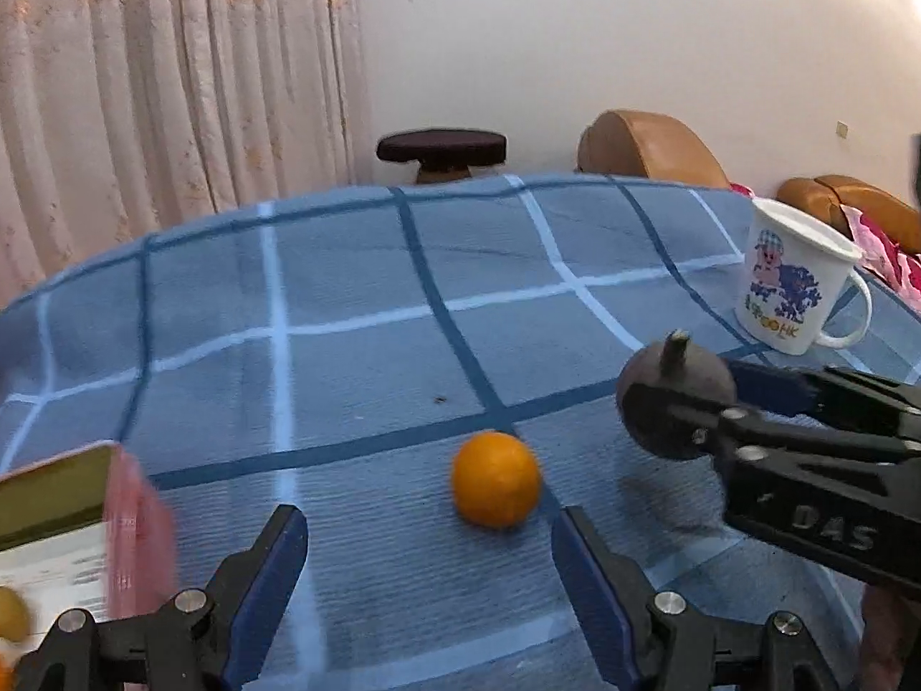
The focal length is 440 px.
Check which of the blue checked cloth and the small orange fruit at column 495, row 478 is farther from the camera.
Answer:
The more distant is the blue checked cloth.
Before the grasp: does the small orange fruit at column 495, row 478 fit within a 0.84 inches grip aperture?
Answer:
no
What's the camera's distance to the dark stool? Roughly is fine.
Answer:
About 68 inches.
